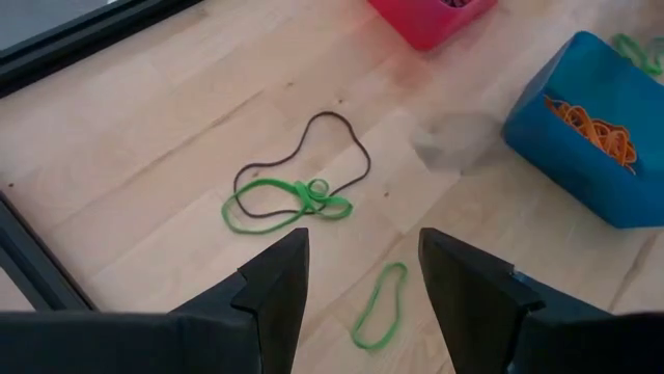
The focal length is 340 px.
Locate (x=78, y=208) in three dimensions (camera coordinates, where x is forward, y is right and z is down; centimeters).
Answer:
(25.2, -19.4, 1.4)

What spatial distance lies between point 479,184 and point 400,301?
0.467 ft

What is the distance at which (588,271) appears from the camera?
32.8 centimetres

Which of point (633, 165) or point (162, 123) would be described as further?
point (633, 165)

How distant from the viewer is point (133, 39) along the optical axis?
30.2 centimetres

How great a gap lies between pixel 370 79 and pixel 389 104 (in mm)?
33

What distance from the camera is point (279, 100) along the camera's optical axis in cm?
31.5

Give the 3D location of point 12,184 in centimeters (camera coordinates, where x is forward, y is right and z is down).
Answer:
(24.8, -24.0, -0.4)

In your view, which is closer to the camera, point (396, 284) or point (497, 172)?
point (396, 284)

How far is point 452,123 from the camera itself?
0.349 m

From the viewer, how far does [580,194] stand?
0.342 metres

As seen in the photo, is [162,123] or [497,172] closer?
[162,123]

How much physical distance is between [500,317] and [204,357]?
5.4cm

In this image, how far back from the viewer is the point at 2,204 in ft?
0.767

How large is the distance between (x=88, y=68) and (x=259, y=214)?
0.640 ft

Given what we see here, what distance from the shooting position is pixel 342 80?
336 mm

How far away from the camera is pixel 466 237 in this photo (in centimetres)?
31.2
